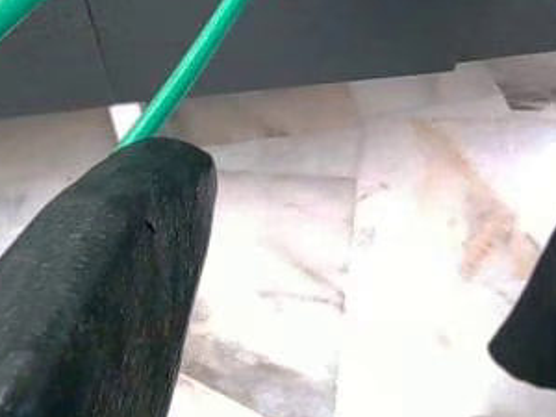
<question>How far does the surface at (467, 54) sit from the surface at (391, 110) (cm)?</question>
<answer>24.7 cm</answer>
<question>Which of the surface at (102, 63) and the surface at (121, 121) is at the front, depth-wise?</question>
<answer>the surface at (102, 63)</answer>
<question>Which has the larger distance to the camera, the surface at (467, 54) or the surface at (484, 217)?</question>
<answer>the surface at (484, 217)</answer>
<question>Is the surface at (391, 110) nearer to the point the photo was taken from than the surface at (527, 334)? Answer yes or no.</question>
<answer>no</answer>
<question>Range to the surface at (416, 286) (cm)?</question>
<answer>88.8 cm</answer>
